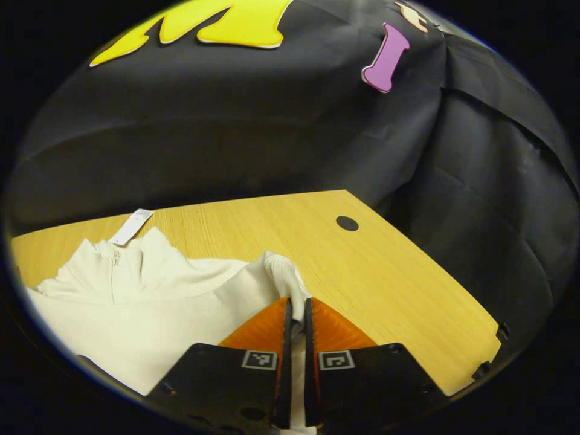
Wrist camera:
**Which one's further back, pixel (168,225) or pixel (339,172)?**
pixel (339,172)

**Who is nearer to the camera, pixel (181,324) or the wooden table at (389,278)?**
pixel (181,324)

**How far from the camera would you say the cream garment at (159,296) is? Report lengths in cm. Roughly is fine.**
17 cm

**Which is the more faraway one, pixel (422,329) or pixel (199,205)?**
pixel (199,205)

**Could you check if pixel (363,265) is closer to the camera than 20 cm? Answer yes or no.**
no

